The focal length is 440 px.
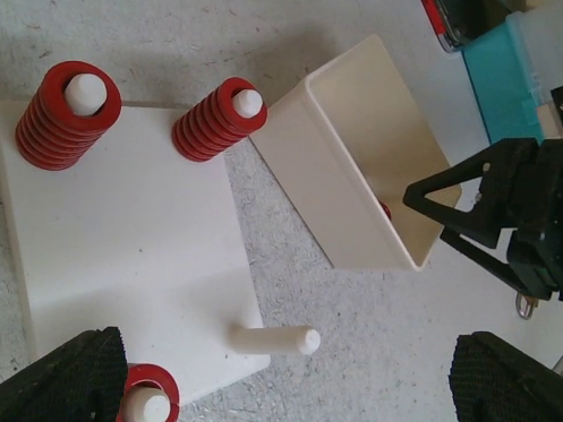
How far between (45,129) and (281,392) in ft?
0.67

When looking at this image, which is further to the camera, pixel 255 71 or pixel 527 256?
pixel 255 71

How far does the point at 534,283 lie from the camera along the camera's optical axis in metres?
0.24

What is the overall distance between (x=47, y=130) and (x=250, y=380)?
0.588ft

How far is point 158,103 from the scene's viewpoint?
0.887 feet

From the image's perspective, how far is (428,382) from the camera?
38.4 centimetres

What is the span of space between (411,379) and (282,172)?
209 mm

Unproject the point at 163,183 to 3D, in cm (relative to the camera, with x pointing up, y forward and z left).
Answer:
(1.5, 24.8, 6.6)

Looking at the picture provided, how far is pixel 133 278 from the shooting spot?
22.6cm

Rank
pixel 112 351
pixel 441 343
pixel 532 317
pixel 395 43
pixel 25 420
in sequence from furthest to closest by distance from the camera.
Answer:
pixel 532 317 > pixel 395 43 > pixel 441 343 > pixel 112 351 > pixel 25 420

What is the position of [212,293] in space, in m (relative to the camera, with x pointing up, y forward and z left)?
(-0.046, 0.249, 0.039)

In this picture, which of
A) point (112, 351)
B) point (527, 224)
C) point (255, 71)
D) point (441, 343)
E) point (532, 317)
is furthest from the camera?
point (532, 317)

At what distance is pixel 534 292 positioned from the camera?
0.824 ft

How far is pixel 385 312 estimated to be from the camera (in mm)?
368

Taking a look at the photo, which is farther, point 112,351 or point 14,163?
point 14,163

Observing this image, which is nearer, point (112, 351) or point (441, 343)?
point (112, 351)

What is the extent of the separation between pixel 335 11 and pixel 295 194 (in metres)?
0.22

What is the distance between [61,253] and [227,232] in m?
0.09

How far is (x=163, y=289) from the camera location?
0.23m

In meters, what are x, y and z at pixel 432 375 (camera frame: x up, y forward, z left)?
(-0.146, 0.390, -0.134)

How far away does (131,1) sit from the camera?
0.28 metres

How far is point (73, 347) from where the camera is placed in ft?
0.27

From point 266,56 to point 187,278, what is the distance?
0.636ft
